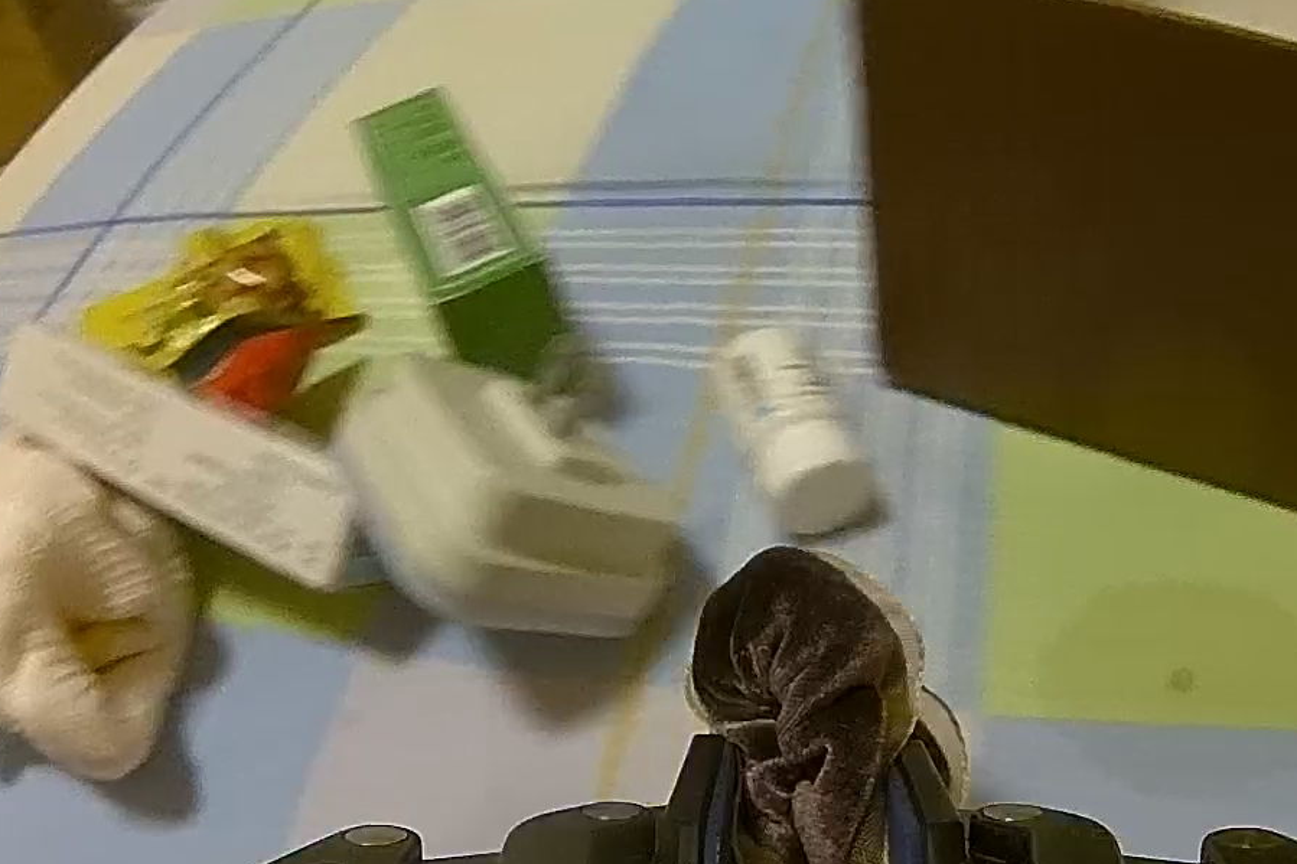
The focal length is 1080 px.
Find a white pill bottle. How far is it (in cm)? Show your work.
Position in the image: (797, 434)
Opposite edges: (747, 327), (839, 533)
Size in the image = √((839 - 747)² + (533 - 327)²) = 226 px
Physical size ≈ 5.5 cm
Distance from the camera = focal length · physical size / size in the image = 1080 · 5.5 / 226 = 26.3 cm
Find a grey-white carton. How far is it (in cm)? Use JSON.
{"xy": [176, 456], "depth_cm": 22.0}
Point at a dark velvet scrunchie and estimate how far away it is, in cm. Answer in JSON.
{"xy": [804, 687], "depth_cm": 12.9}
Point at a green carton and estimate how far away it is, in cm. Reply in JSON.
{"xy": [465, 240], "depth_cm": 24.8}
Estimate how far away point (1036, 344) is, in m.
0.245
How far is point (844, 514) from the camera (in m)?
0.248
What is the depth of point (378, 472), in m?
0.203
